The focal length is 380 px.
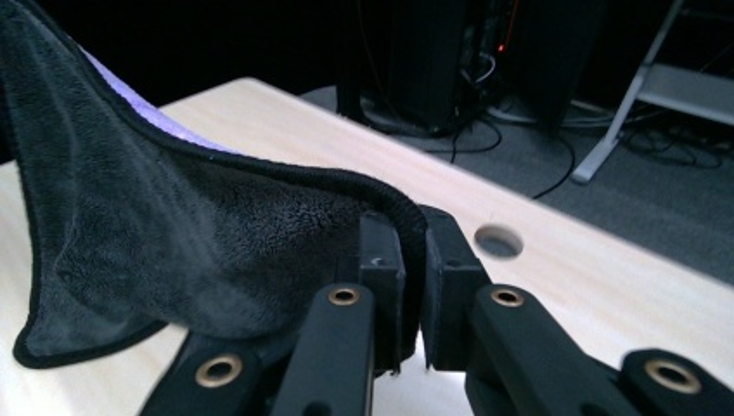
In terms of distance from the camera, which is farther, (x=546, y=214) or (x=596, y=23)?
(x=596, y=23)

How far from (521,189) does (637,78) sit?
0.697 m

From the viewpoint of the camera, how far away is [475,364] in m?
0.072

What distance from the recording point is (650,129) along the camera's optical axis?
186.9 centimetres

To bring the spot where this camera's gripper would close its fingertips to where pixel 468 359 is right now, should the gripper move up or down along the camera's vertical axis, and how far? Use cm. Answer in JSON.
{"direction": "down", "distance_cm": 2.4}

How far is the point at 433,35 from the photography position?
5.015 feet

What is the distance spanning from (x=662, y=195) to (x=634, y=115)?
55.1 centimetres

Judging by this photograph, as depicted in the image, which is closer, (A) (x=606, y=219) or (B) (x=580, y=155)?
(A) (x=606, y=219)

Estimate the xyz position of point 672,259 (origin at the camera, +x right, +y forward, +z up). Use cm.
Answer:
(105.1, 128.1, -17.6)

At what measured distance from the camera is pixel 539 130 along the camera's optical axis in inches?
75.21

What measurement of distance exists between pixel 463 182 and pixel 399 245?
0.387 metres

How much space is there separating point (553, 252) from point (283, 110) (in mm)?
434

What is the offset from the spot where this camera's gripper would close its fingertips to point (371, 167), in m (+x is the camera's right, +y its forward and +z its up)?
(-0.003, 0.364, 0.058)

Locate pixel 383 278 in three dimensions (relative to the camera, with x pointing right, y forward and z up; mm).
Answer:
(3, 73, -14)

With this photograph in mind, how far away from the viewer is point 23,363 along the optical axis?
286 mm

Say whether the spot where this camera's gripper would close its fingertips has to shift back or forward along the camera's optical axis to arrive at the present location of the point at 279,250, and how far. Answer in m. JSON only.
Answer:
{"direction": "forward", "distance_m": 0.050}

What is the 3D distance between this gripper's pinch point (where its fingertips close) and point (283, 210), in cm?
5.0

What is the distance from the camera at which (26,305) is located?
1.070 ft

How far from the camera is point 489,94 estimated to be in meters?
1.903

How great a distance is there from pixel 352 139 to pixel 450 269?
18.41 inches

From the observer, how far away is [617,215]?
144.1 cm

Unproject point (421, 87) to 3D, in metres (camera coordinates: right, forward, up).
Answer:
(0.249, 1.698, 0.542)

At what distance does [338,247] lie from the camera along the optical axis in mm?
135

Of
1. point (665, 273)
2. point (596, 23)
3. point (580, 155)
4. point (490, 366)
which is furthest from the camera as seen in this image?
point (580, 155)

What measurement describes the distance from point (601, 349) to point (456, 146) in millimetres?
1583

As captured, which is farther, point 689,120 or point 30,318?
point 689,120

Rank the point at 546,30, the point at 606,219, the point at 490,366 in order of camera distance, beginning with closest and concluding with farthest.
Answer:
the point at 490,366 → the point at 606,219 → the point at 546,30
